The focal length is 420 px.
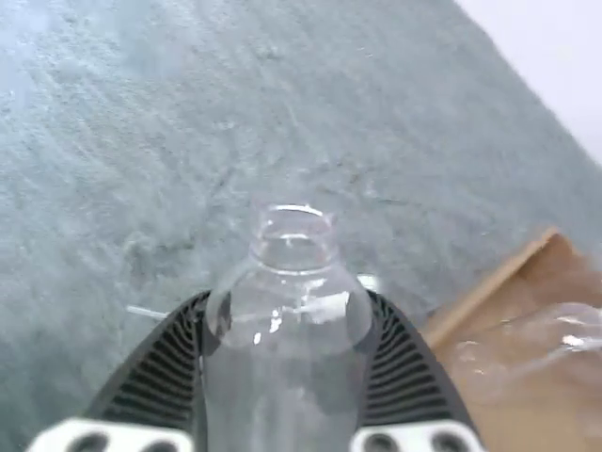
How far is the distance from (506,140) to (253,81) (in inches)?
8.66

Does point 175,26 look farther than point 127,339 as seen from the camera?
Yes

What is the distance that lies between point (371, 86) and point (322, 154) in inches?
3.45

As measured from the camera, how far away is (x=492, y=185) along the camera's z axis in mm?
339

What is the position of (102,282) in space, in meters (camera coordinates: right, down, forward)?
(-0.113, 0.030, 0.234)

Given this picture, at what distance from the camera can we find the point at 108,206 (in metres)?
0.252

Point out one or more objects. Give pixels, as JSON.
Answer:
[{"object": "clear plastic bottle", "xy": [281, 326]}, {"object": "brown cardboard box", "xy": [512, 279]}]

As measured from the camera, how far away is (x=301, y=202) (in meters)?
0.283

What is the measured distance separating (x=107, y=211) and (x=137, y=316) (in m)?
0.066

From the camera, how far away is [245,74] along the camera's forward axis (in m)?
0.317

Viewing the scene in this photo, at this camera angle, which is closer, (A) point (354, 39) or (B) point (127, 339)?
(B) point (127, 339)

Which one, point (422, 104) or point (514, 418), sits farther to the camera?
point (422, 104)

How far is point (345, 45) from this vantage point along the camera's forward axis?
0.359 meters

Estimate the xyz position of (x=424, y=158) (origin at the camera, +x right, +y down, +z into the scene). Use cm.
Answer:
(9.0, -5.3, 33.1)

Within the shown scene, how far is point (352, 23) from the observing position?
0.375 m

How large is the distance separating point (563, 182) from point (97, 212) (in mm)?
364

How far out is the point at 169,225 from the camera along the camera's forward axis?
0.255 m

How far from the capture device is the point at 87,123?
10.67 inches
